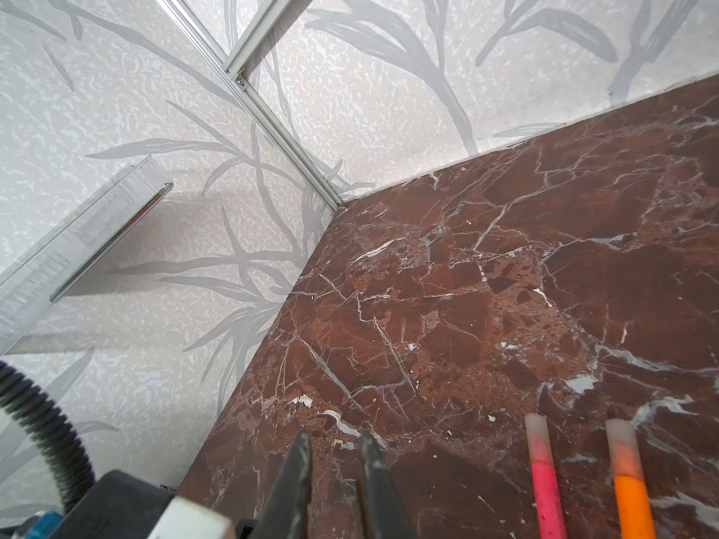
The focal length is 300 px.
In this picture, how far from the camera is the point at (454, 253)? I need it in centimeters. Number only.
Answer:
46.0
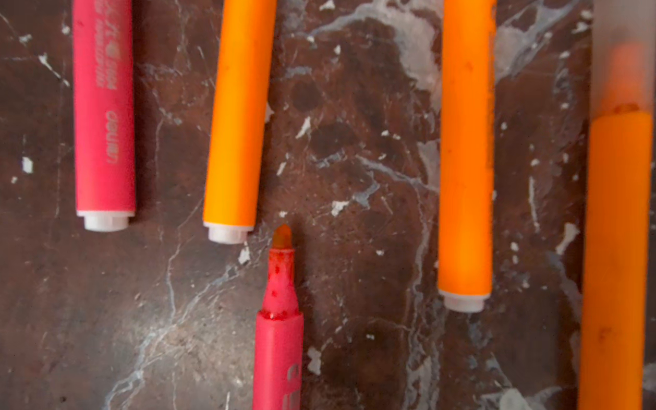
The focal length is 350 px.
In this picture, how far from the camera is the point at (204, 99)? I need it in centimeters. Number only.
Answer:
12.3
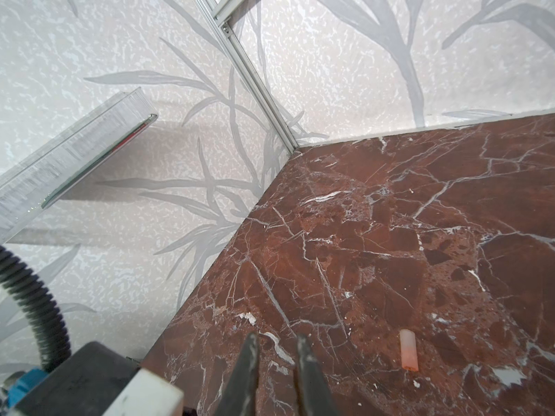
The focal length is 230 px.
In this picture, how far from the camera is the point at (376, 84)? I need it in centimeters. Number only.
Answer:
51.8
